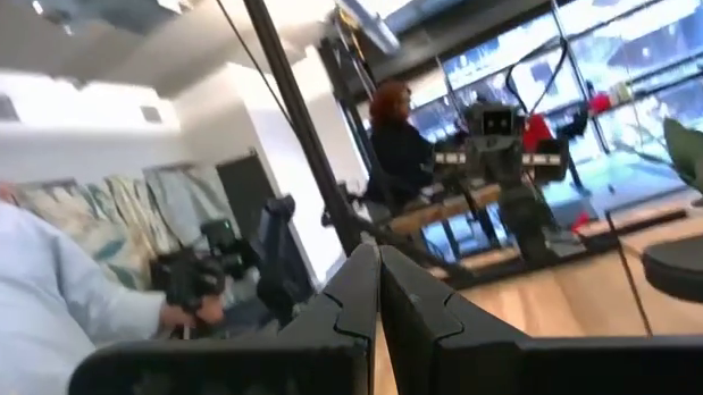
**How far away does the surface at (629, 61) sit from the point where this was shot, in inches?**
148.8 inches

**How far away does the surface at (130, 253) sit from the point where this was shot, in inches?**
101.7 inches

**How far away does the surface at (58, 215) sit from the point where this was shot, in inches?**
92.7 inches

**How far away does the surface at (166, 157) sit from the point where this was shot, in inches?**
144.0 inches

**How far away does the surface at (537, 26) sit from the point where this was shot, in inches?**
161.2 inches

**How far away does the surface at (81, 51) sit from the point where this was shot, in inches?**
116.6 inches

